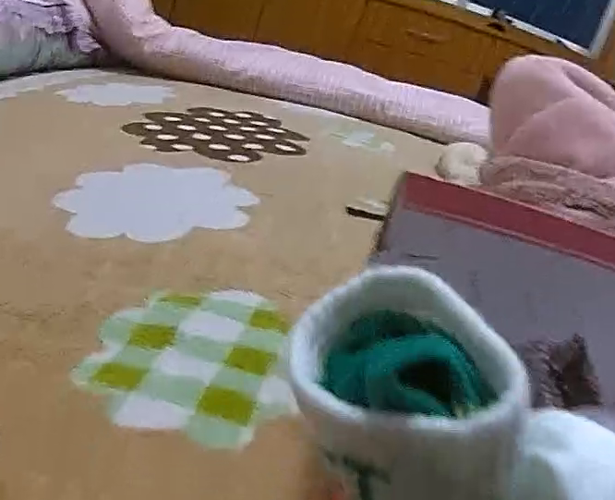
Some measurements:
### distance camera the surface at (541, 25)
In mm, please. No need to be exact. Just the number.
2503

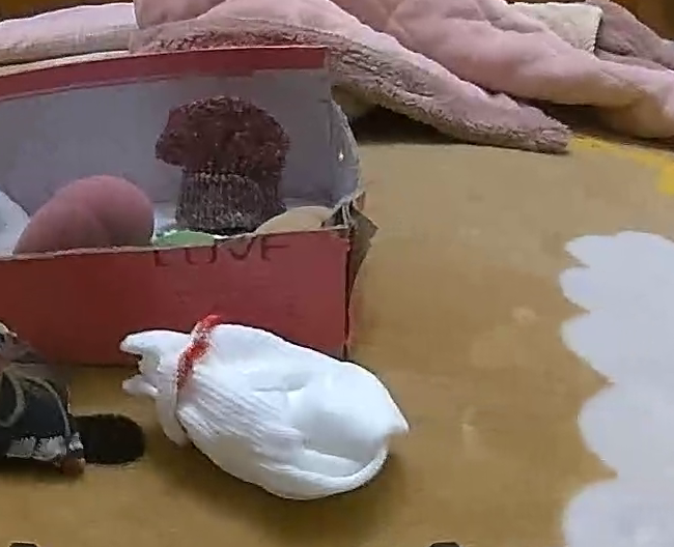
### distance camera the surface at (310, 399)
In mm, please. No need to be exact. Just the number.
162

